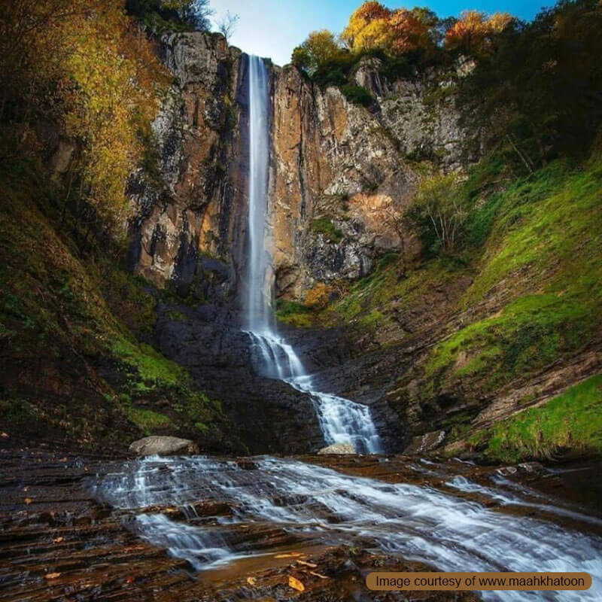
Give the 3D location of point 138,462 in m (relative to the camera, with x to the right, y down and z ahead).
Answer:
(-3.57, 3.55, 9.30)

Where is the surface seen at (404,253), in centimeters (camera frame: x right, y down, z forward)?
(759, -350, 3095)

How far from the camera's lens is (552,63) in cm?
2088

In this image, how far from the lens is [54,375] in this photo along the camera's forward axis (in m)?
10.6

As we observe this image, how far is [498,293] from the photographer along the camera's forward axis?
1784 cm

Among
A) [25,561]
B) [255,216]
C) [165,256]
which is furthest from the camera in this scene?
[255,216]

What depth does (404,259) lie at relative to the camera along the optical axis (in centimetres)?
3066

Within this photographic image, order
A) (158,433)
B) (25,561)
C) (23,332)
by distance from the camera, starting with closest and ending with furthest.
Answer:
1. (25,561)
2. (23,332)
3. (158,433)

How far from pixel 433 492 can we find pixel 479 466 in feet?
10.6

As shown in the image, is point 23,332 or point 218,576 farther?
point 23,332

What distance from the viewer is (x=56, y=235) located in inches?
629

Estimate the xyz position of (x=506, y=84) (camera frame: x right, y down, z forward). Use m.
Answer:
(11.97, -12.63, 24.64)

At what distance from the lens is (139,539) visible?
479 centimetres

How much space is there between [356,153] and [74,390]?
34858 mm

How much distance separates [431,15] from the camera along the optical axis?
4791 centimetres

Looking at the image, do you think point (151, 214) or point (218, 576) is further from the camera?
point (151, 214)

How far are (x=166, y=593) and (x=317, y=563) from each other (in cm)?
147

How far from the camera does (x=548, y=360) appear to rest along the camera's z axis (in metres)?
12.1

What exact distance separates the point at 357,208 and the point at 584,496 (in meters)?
32.0

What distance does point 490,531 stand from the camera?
6.21 meters

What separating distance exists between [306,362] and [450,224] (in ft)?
44.9

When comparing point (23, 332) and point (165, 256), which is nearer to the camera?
point (23, 332)

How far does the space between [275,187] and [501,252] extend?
24190 mm
